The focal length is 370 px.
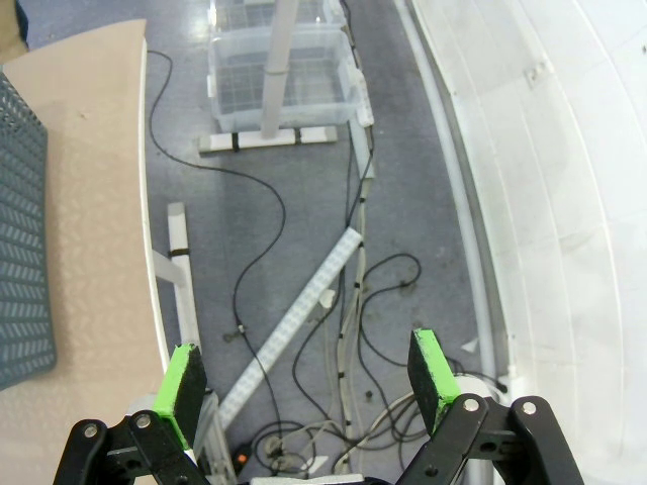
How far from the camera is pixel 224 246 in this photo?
120.2cm

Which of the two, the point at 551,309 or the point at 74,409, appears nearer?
the point at 74,409

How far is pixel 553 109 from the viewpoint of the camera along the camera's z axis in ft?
2.866

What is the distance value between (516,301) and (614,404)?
20.90 inches

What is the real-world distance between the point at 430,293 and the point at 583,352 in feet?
1.957

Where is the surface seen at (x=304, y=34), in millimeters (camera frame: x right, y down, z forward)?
(-74, -861, 1272)

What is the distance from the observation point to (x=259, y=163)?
4.146 feet

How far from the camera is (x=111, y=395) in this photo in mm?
296

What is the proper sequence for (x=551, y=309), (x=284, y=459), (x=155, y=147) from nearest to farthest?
1. (x=551, y=309)
2. (x=284, y=459)
3. (x=155, y=147)

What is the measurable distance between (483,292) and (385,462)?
739 millimetres

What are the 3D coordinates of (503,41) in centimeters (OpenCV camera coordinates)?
(61.2, -71.5, 99.1)

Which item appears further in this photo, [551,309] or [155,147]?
[155,147]

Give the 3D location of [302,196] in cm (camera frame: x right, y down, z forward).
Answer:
(-7.3, -19.6, 127.1)

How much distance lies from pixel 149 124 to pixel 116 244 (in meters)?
1.115

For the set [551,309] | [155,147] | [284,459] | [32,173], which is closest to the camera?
[32,173]

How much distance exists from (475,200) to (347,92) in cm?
64.9

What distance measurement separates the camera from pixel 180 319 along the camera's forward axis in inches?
42.97

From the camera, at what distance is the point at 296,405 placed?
3.822ft

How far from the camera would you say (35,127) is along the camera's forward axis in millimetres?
288

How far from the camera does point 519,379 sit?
116.5cm

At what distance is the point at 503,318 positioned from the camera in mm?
1259

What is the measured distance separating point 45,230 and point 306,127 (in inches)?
43.06

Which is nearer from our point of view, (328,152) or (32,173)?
(32,173)
